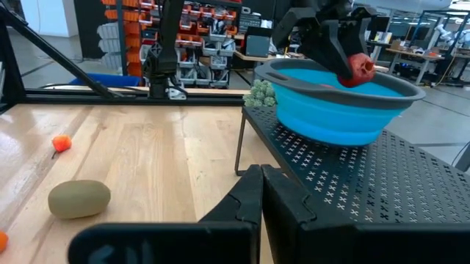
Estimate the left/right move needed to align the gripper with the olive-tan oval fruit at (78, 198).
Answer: It comes to 217 millimetres left.
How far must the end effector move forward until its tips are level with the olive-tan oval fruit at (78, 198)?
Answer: 161 millimetres forward.
